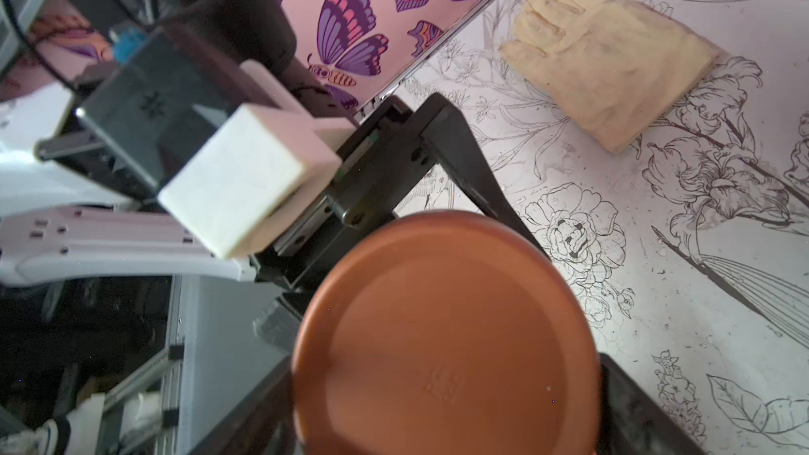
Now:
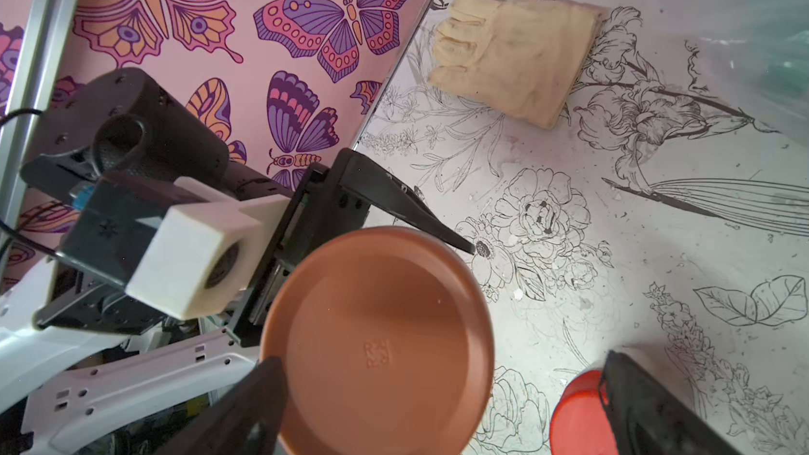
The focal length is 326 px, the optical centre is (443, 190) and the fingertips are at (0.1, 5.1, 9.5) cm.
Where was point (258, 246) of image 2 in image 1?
[323, 183]
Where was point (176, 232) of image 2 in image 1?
[243, 143]
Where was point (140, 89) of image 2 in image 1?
out of view
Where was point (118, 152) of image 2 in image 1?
out of view
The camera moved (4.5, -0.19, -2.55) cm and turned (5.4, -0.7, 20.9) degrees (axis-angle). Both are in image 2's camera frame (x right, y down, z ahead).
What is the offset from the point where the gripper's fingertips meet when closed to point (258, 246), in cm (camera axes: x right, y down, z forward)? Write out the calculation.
In image 1: (323, 183)
Lens distortion: small
Without the rotation = (323, 183) rotated by (-5.4, 0.7, -20.9) degrees = (337, 256)
Disparity in x = 337 - 258 = 79 px
Pixels from centre = 337 - 443 = -106 px
Depth = (focal length · move right - pixels from centre · move ahead) / disparity = (326 · 4.5 - (-106) · (-2.55)) / 79 = (1467 - 270.3) / 79 = 1196.7 / 79 = 15.1 cm
Right of the camera ≈ -8.5 cm
Down from the camera ≈ 2.4 cm
From the fingertips = (right, down, depth) - fingertips = (-8.5, 2.4, 15.1) - (0.1, 5.1, 9.5) = (-8.6, -2.7, 5.6) cm
Between the fingers? no
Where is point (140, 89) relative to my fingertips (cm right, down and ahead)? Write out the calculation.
In image 1: out of view, so can't triangulate
Estimated depth ≈ 16.7 cm
Right of the camera ≈ -15.5 cm
Down from the camera ≈ -4.8 cm
From the fingertips = (right, down, depth) - fingertips = (-15.5, -4.8, 16.7) - (0.1, 5.1, 9.5) = (-15.6, -9.9, 7.2) cm
Between the fingers? no
